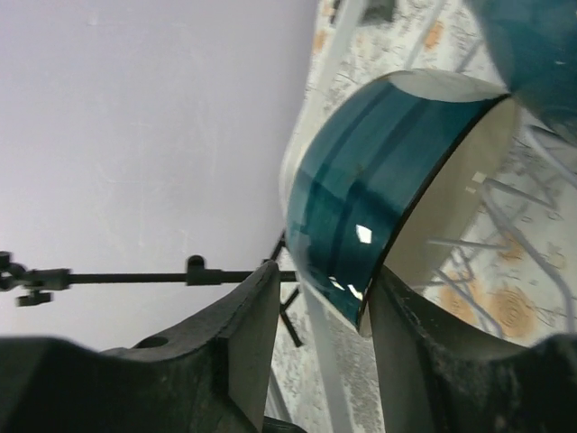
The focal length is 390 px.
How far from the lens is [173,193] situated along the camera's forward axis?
0.61 metres

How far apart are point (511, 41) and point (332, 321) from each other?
0.39 meters

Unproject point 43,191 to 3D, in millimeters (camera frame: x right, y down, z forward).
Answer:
(-331, -34, 561)

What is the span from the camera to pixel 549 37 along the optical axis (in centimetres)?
8.0

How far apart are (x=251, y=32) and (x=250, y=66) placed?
0.04 metres

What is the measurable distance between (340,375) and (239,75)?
0.43 metres

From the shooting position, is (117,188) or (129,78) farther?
(117,188)

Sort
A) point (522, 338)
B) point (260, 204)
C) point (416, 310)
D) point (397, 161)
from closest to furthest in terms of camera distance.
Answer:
point (416, 310) → point (397, 161) → point (522, 338) → point (260, 204)

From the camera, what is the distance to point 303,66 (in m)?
0.59

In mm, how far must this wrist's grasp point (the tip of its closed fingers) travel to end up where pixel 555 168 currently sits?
138

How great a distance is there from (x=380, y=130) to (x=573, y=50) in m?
0.06

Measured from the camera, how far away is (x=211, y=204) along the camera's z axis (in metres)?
0.63

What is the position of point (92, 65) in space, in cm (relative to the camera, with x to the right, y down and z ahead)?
(-25.1, -19.4, 52.7)

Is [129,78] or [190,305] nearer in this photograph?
[129,78]

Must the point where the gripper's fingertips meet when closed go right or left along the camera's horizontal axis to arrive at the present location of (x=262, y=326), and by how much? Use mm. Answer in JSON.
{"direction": "left", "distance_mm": 20}

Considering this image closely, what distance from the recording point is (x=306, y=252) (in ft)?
0.48

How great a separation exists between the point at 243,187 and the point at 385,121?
515 mm

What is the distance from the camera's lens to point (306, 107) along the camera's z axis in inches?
21.80

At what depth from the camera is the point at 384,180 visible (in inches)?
4.68

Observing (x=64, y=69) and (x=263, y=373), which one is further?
(x=64, y=69)

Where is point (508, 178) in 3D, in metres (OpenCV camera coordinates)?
(0.129, -0.022, 0.216)

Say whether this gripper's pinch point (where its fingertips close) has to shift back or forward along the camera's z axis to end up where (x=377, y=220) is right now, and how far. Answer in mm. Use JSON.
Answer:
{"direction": "back", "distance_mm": 31}

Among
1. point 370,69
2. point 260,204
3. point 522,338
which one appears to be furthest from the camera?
point 260,204

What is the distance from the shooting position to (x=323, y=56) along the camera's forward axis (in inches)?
19.59

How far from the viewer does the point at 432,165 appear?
0.11 meters

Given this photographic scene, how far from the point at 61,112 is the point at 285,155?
0.31 meters

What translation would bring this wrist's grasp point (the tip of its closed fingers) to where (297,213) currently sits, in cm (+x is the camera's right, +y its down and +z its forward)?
(-1.0, -2.1, 0.2)
